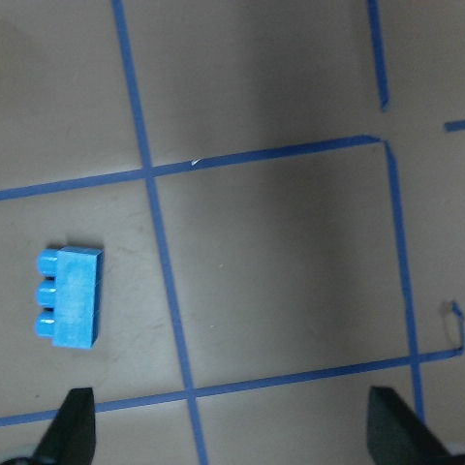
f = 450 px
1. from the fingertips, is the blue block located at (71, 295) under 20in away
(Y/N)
Y
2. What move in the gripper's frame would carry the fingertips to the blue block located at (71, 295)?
left 5.4in, then down 1.2in, then forward 10.4in
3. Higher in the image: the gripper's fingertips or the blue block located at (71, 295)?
the blue block located at (71, 295)
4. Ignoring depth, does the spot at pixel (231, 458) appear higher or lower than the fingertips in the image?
lower
